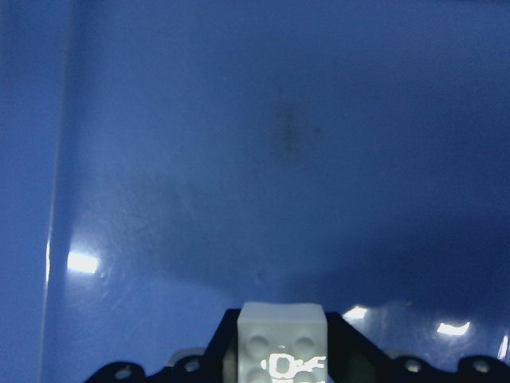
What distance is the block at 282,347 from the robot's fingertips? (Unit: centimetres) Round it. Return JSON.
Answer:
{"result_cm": 3}
